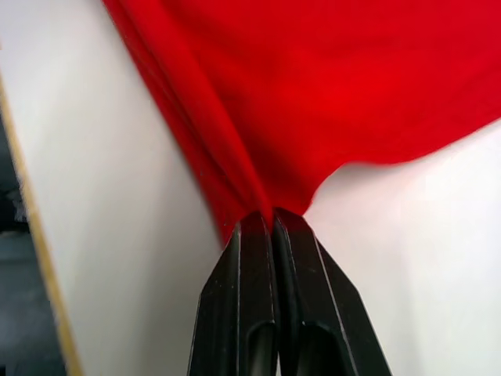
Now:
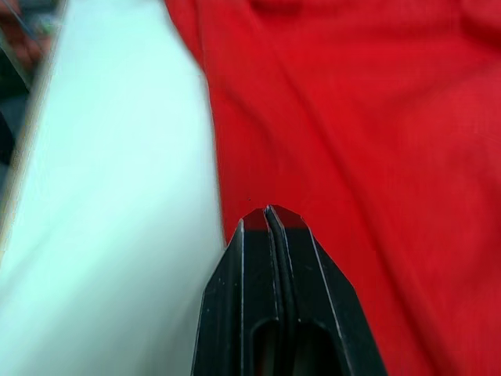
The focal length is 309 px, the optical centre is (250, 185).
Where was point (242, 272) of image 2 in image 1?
on the gripper
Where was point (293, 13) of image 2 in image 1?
out of view
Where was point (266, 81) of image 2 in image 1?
out of view
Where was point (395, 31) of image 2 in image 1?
out of view
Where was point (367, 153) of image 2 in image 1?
out of view
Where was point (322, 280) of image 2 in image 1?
on the gripper
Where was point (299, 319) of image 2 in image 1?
on the gripper
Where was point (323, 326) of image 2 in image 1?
on the gripper
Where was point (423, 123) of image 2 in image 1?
out of view
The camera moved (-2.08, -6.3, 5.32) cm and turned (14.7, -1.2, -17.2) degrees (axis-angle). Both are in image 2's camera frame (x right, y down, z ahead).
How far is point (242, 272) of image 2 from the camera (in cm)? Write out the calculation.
In image 1: it moves with the camera, so can't triangulate
Estimated depth ≈ 6.3 cm
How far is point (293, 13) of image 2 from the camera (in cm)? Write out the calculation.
In image 1: out of view, so can't triangulate
Estimated depth ≈ 20.9 cm
